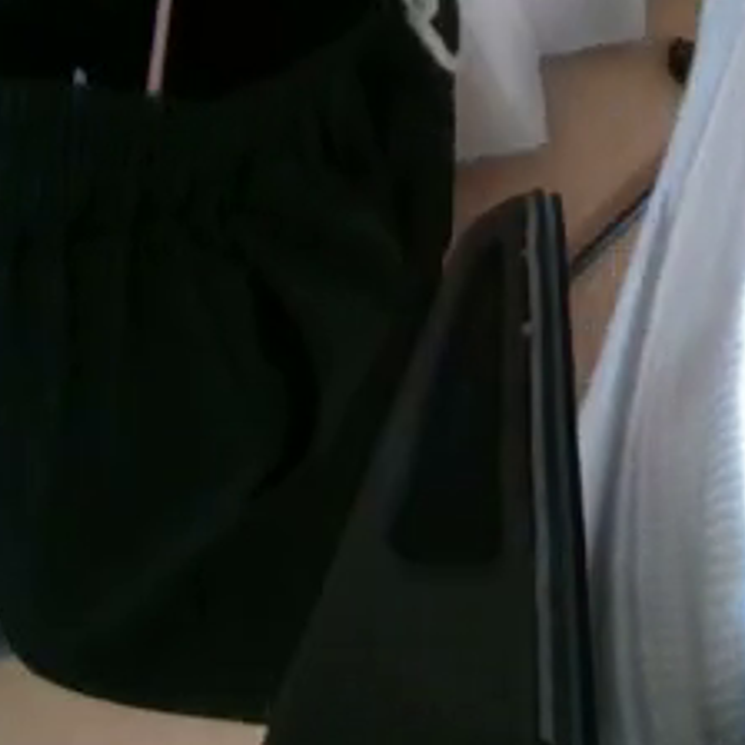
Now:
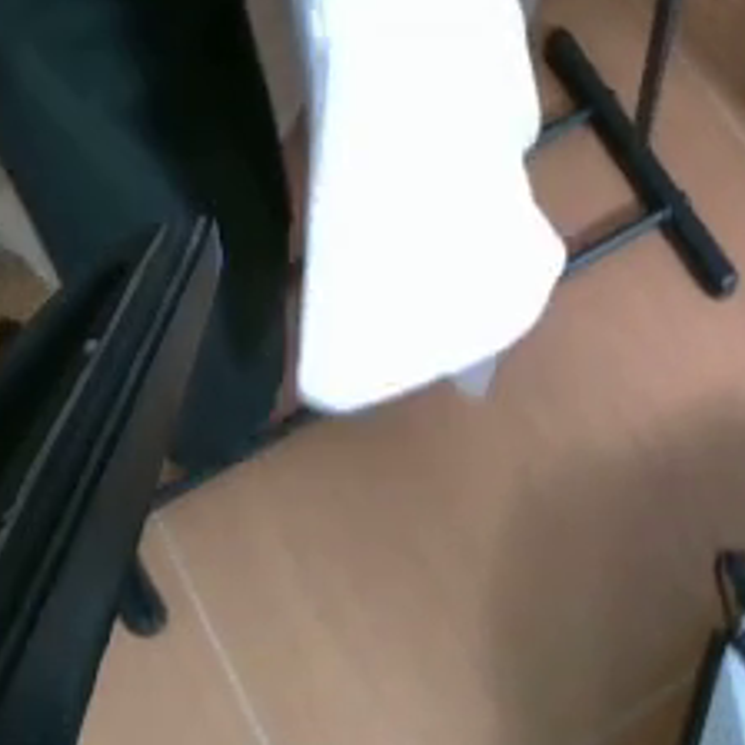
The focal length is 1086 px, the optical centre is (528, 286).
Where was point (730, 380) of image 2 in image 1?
out of view
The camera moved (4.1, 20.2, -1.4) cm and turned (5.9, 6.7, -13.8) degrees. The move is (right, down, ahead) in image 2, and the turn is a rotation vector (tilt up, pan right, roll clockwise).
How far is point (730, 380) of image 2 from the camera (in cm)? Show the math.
In image 1: out of view, so can't triangulate
Depth by eye ≈ 128.3 cm
